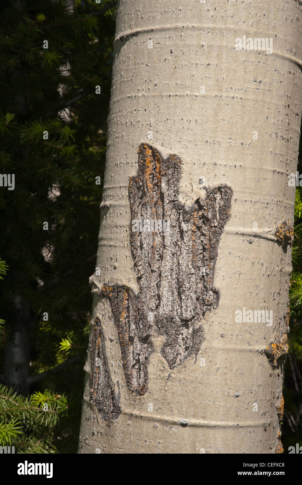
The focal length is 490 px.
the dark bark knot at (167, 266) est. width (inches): 6.5
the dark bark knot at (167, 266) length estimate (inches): 14.2
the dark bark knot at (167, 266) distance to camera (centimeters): 74.7
